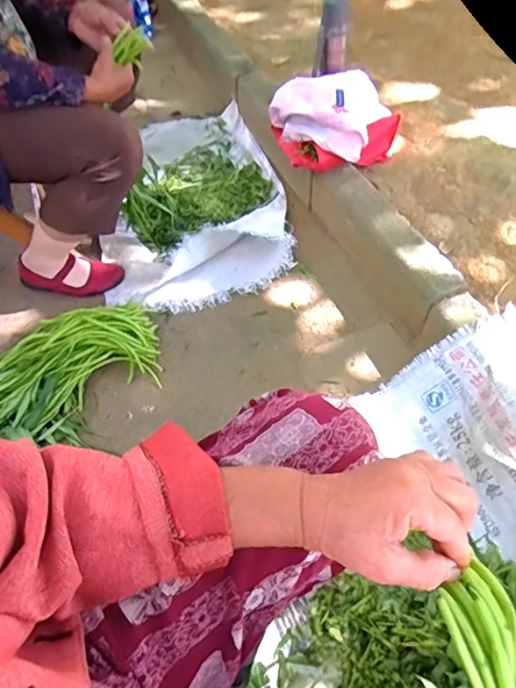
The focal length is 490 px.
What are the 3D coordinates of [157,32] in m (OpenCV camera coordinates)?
(-0.340, -1.055, 1.672)

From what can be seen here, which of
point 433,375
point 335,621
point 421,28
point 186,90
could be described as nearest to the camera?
point 335,621

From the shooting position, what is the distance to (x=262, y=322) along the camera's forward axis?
1037 millimetres

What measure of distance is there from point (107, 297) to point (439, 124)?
0.957 m

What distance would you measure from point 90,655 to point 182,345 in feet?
2.272

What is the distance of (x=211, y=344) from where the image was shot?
1.001m

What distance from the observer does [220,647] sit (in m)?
0.372

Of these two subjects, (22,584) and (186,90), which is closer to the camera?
(22,584)

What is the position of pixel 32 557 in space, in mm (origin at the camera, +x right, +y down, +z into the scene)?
(-129, 122, 283)

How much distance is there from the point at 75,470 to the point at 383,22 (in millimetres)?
1805

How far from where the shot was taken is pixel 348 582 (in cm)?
75.5

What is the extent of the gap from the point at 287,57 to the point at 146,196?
2.410 ft

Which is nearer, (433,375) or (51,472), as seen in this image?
(51,472)

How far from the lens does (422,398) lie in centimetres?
88.9

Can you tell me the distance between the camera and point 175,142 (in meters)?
1.336

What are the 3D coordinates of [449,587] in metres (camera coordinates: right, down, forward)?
(0.123, 0.157, 0.319)

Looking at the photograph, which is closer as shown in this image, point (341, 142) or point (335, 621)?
point (335, 621)

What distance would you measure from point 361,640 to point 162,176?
107.2cm

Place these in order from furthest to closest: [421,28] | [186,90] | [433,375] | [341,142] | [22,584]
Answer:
[421,28] → [186,90] → [341,142] → [433,375] → [22,584]

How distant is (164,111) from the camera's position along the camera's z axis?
141.2 centimetres

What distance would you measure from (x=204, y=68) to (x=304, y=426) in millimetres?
1398

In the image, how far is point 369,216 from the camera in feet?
3.436

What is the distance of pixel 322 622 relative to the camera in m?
0.725
